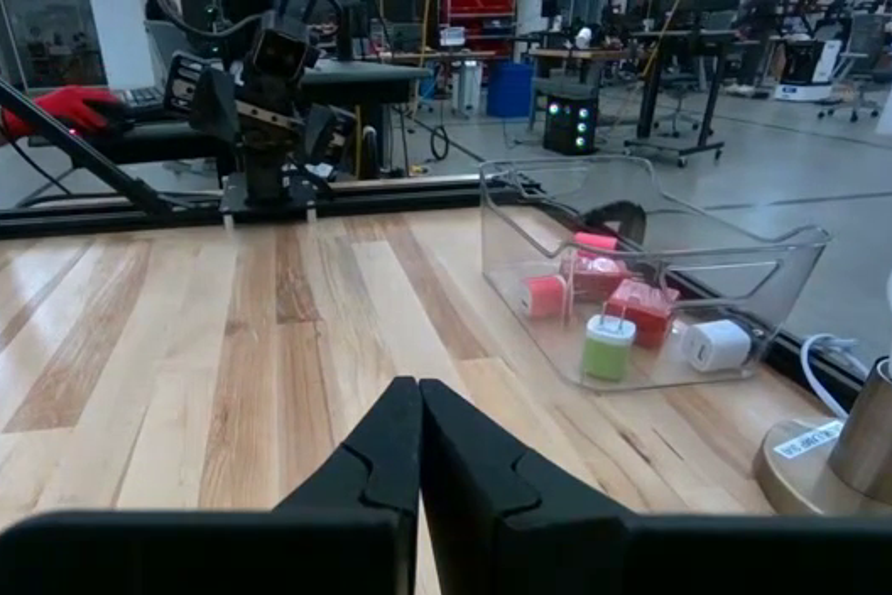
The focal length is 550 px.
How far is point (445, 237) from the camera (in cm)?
65.8
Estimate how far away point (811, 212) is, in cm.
339.8
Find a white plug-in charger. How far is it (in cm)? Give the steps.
Pixel: (717, 343)
Edge pixels: (713, 321), (721, 369)
Size in pixels = √((721 − 713)² + (369 − 321)²) = 49 px
True size ≈ 3.5 cm
Depth = focal length × true size ÷ size in pixels = 550 × 3.5 ÷ 49 = 39.3 cm
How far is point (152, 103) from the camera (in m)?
1.05
